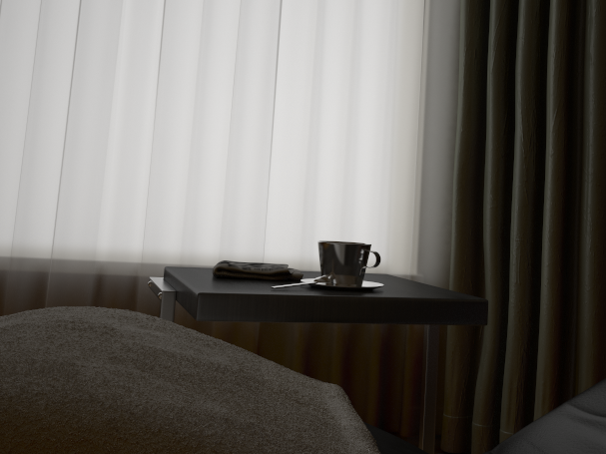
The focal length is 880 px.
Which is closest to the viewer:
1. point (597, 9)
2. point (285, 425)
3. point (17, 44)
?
point (285, 425)

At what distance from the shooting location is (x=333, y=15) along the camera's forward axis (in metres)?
2.55

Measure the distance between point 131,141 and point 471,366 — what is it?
1.13 meters

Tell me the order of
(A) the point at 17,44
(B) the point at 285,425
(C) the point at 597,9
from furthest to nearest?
(A) the point at 17,44 > (C) the point at 597,9 > (B) the point at 285,425

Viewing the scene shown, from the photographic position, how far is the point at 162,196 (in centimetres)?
249

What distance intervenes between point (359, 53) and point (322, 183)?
0.39m

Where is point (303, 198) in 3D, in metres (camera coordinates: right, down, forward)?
(0.00, -0.08, 2.54)

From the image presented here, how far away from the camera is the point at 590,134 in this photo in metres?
2.20

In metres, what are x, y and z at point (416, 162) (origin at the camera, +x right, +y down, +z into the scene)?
(0.33, -0.19, 2.55)

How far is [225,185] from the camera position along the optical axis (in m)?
2.50

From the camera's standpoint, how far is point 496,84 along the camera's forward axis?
7.81 ft

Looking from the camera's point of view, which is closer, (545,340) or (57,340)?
(57,340)

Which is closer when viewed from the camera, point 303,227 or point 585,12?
point 585,12

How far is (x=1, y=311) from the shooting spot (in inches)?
97.5

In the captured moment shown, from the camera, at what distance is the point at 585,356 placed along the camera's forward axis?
2.20 m

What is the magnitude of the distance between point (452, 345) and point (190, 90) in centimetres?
103

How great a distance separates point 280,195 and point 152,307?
1.52ft

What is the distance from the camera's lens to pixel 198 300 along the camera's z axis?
55.5 inches

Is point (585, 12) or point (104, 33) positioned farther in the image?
point (104, 33)

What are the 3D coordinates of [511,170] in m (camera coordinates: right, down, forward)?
(0.58, -0.15, 2.42)

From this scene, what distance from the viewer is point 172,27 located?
2.47 m

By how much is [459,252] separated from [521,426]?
477 millimetres

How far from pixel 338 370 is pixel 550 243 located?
695mm
